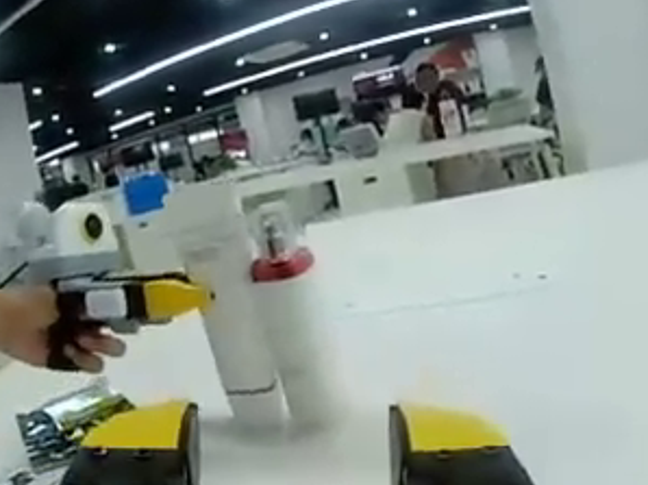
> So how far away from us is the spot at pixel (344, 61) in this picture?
4.8 metres
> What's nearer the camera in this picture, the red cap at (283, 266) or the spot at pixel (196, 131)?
the red cap at (283, 266)
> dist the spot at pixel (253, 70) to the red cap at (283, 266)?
4.8 metres
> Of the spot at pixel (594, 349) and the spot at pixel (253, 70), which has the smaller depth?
the spot at pixel (594, 349)
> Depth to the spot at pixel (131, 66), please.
4.8 metres
